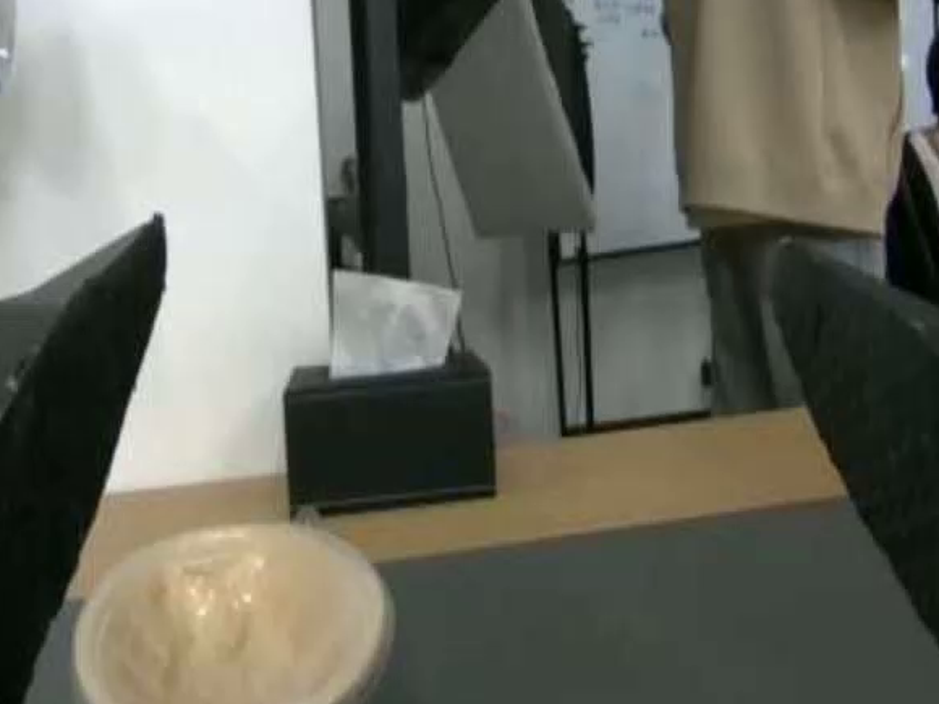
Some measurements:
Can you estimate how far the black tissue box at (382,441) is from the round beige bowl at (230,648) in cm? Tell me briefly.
Looks like 29.7 centimetres.
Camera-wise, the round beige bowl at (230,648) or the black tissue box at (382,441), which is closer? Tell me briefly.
Going with the round beige bowl.
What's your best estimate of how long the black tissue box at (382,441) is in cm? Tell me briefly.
My estimate is 19.4 centimetres.
